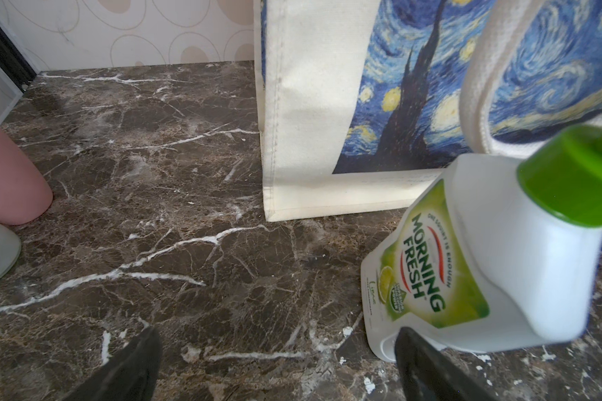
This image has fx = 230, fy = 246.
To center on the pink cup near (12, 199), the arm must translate left.
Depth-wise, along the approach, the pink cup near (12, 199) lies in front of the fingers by 15.2 cm.
